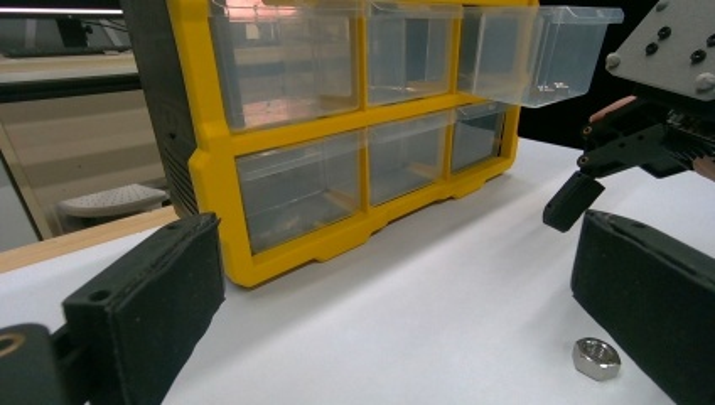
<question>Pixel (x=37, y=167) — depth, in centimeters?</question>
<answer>The depth is 107.2 cm.</answer>
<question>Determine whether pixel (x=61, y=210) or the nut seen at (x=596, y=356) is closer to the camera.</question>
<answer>That's the nut seen at (x=596, y=356).</answer>
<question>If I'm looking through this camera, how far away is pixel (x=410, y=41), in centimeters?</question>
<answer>Approximately 32.3 cm.</answer>
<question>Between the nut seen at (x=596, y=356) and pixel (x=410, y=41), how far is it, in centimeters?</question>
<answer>Just about 27.4 cm.</answer>
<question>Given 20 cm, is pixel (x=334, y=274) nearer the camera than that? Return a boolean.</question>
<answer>False</answer>
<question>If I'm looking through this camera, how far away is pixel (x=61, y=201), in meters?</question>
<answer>Around 1.142 m.</answer>
